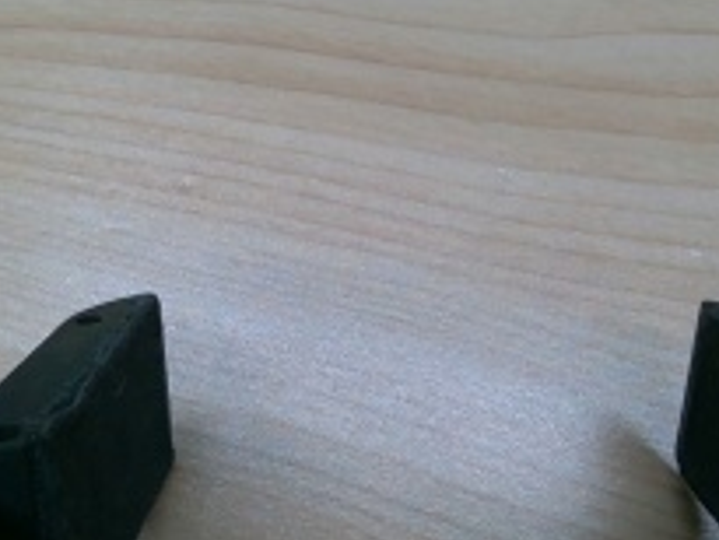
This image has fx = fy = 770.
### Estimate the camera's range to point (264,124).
approx. 135 millimeters

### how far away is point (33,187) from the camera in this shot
approx. 126 millimeters

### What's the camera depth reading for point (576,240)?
approx. 125 millimeters

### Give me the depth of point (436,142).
approx. 135 millimeters

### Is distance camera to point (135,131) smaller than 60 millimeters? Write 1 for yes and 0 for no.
0

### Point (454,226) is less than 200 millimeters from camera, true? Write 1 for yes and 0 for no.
1

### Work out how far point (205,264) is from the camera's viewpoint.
approx. 120 millimeters

